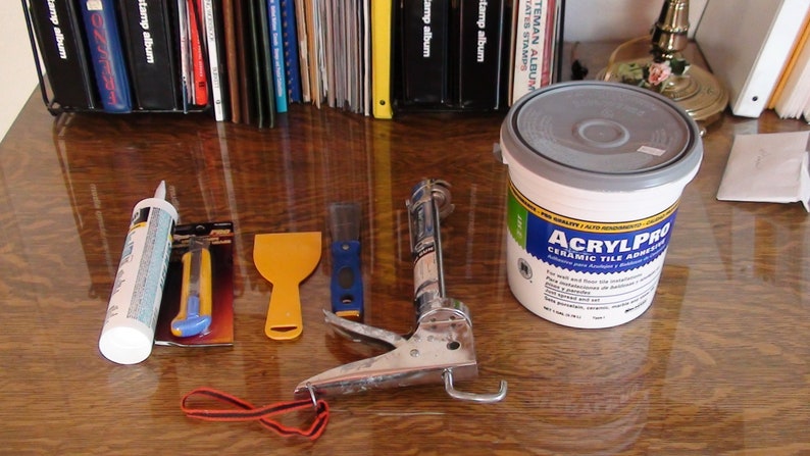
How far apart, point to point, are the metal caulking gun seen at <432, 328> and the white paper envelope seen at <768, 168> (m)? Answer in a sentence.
Going straight from the metal caulking gun seen at <432, 328> to the white paper envelope seen at <768, 168> covers 0.50 metres.

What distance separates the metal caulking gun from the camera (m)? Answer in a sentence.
Relative to the camera, the metal caulking gun sits at a depth of 1.21 metres.

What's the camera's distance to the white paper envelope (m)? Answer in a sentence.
From the look of it, the white paper envelope is 1.45 metres from the camera.

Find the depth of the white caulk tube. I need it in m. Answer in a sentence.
From the lens, the white caulk tube is about 1.25 metres away.

